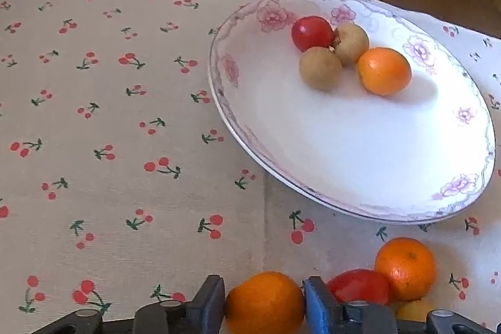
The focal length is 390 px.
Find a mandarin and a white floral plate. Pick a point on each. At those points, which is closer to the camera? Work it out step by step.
Mandarin: pixel (265, 309), depth ≈ 14.4 cm
White floral plate: pixel (412, 157), depth ≈ 23.5 cm
Depths: 14.4 < 23.5
Closer to the camera: mandarin
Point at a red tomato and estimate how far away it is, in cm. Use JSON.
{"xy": [311, 32], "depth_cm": 24.2}
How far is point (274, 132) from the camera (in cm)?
22.0
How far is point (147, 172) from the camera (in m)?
0.200
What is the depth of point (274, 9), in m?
0.248
